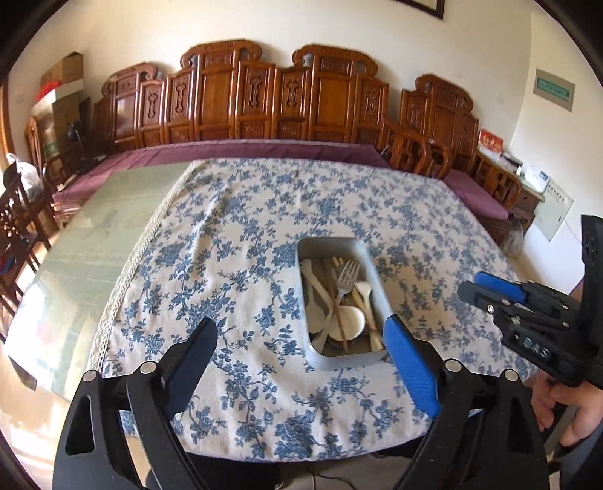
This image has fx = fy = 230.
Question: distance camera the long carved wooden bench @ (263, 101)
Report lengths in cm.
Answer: Maybe 113.7 centimetres.

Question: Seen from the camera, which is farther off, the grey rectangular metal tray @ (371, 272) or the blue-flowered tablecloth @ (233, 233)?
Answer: Farther: the blue-flowered tablecloth

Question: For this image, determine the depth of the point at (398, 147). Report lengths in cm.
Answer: I'd estimate 105.3 centimetres.

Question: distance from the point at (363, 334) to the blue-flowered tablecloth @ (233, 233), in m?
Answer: Approximately 0.318 metres.

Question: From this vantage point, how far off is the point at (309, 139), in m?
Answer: About 1.283 metres from the camera.

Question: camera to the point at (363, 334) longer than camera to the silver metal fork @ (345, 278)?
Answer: no

